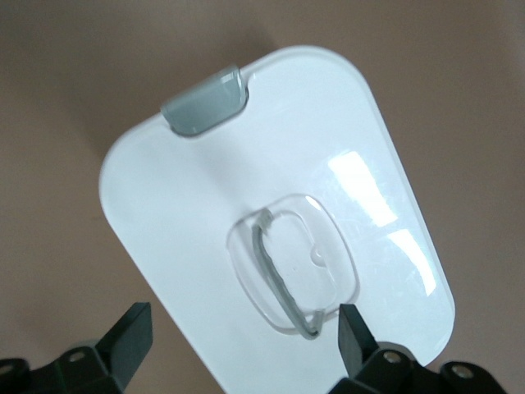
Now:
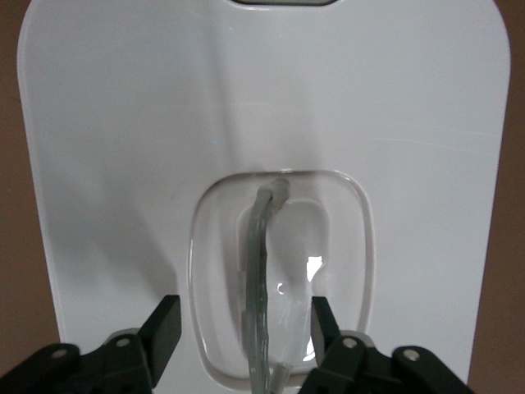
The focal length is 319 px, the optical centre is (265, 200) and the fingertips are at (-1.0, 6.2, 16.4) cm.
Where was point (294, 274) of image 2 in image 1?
[299, 258]
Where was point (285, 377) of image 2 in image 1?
[322, 317]
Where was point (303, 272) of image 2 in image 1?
[303, 254]
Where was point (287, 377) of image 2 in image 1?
[324, 316]
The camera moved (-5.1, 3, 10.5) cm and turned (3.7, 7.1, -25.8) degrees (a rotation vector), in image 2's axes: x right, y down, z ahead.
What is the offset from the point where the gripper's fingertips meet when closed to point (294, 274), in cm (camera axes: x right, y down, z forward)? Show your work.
In image 1: (299, 258)
Lens distortion: small
With the camera's turn undone = (299, 258) rotated by (-3.7, -7.1, 25.8) degrees = (227, 279)
Disparity in x = 227 - 294 = -67 px
Pixels from centre = 227 - 265 = -38 px
Depth = (focal length × move right - pixels from centre × move ahead) / disparity = (319 × (-5.1) - (-38) × 10.5) / (-67) = (-1626.9 - (-399)) / (-67) = -1227.9 / (-67) = 18.3 cm
Right of the camera = (x - centre x) × depth / focal length = (294 - 265) × 18.3 / 319 = 1.7 cm
Down from the camera = (y - centre y) × depth / focal length = (274 - 200) × 18.3 / 319 = 4.2 cm
Offset = (right, down, depth) - fingertips = (1.7, 4.2, 18.3) - (-1.0, 6.2, 16.4) = (2.7, -2.0, 1.9) cm
Would the fingertips close on that exact spot? no
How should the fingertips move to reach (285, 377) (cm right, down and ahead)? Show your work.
In image 1: (322, 317)
Lens distortion: small
With the camera's turn undone = (322, 317) rotated by (-3.7, -7.1, 25.8) degrees = (222, 345)
Disparity in x = 222 - 285 = -63 px
Pixels from centre = 222 - 265 = -43 px
Depth = (focal length × move right - pixels from centre × move ahead) / disparity = (319 × (-5.1) - (-43) × 10.5) / (-63) = (-1626.9 - (-451.5)) / (-63) = -1175.4 / (-63) = 18.7 cm
Right of the camera = (x - centre x) × depth / focal length = (285 - 265) × 18.7 / 319 = 1.2 cm
Down from the camera = (y - centre y) × depth / focal length = (377 - 200) × 18.7 / 319 = 10.4 cm
Offset = (right, down, depth) - fingertips = (1.2, 10.4, 18.7) - (-1.0, 6.2, 16.4) = (2.2, 4.2, 2.3) cm
Would the fingertips close on that exact spot? no
